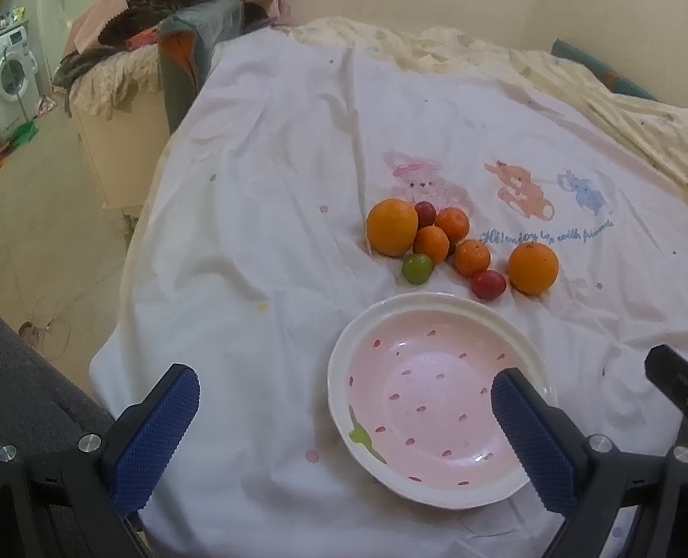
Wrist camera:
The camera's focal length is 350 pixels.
Q: Between point (x=211, y=154) and point (x=122, y=176), what's closest to the camera? Reply in plain English.
A: Point (x=211, y=154) is nearer.
Q: distance from camera to point (x=260, y=145)? Give it in m. Reply in plain English.
A: Estimated at 0.457 m.
Q: Quick one: depth of point (x=165, y=86)? Give it in m. Reply in plain English.
A: 0.463 m or so.
